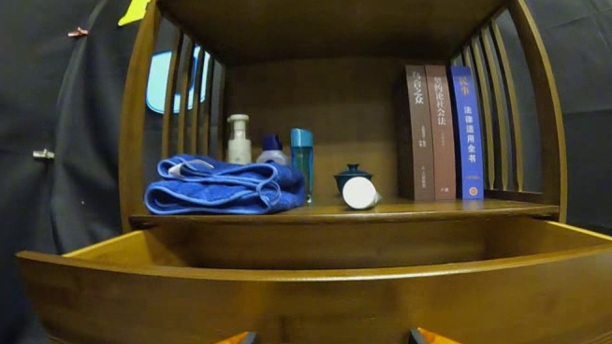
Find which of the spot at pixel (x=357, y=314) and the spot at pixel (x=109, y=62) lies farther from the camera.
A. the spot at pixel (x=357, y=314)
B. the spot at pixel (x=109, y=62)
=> B
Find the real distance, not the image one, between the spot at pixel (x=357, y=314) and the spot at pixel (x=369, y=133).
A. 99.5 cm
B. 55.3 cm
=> B
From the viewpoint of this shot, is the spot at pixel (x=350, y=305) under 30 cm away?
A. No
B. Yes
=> B
